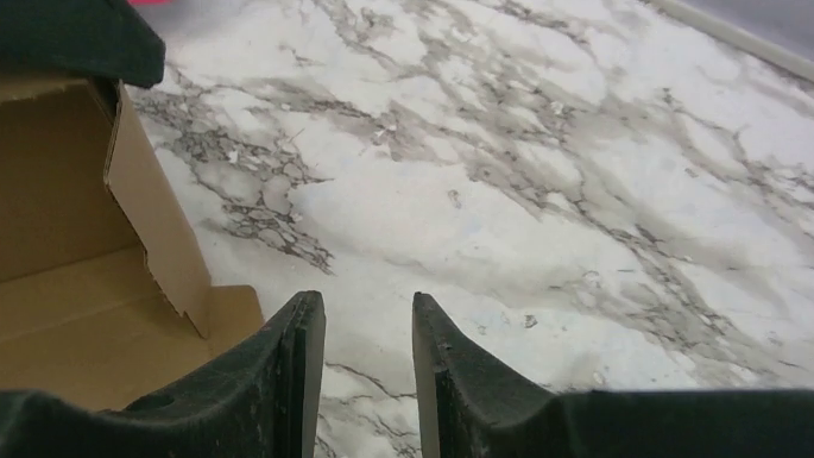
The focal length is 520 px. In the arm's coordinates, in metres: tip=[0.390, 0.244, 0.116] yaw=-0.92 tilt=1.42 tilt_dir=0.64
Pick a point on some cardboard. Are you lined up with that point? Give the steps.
Cardboard: at (46, 294)
Spot straight below the gripper: (354, 395)
Offset right in the picture ≈ -0.148 m
Offset up in the picture ≈ 0.042 m
Picture right, in the arm's axes = (cos(yaw), sin(yaw)) = (cos(-0.92), sin(-0.92)) = (0.606, -0.796)
Picture up, in the arm's axes = (-sin(yaw), cos(yaw)) = (0.796, 0.606)
Move = offset right × picture right + offset up × picture up = -0.148 × (0.606, -0.796) + 0.042 × (0.796, 0.606) = (-0.056, 0.143) m
Target = tip + move = (0.390, 0.244) + (-0.056, 0.143) = (0.334, 0.387) m
Length of the move = √((-0.056)² + 0.143²) = 0.154 m
Lined up (within 0.02 m)? 0.154 ≥ 0.02, so no
